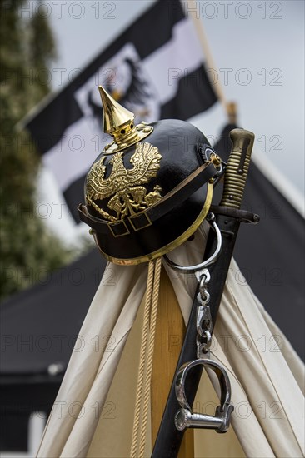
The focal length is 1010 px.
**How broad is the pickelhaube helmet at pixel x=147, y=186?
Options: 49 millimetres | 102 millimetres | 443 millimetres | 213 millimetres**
213 millimetres

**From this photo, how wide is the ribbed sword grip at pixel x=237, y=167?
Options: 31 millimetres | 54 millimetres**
31 millimetres

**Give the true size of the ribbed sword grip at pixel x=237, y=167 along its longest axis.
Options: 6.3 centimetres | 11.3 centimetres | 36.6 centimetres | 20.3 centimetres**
11.3 centimetres

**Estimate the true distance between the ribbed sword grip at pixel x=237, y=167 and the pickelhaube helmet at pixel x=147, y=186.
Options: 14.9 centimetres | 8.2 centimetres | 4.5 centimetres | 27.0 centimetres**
14.9 centimetres

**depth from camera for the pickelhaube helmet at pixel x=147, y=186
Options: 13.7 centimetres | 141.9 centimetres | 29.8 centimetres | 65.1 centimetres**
141.9 centimetres

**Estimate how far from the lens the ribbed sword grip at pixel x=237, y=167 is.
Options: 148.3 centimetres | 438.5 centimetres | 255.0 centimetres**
148.3 centimetres

